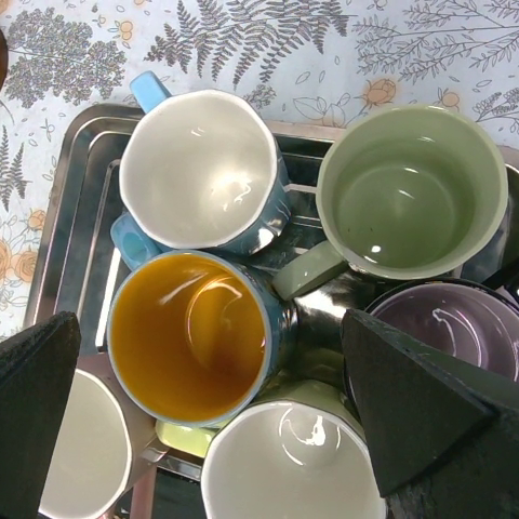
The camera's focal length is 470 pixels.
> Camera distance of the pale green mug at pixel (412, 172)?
The distance between the lens and the pale green mug at pixel (412, 172) is 30.2 centimeters.
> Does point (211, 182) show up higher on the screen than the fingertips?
Yes.
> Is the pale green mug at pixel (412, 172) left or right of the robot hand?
The pale green mug at pixel (412, 172) is positioned to the gripper's right.
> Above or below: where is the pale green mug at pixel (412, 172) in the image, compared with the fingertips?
In the image, the pale green mug at pixel (412, 172) is above the fingertips.
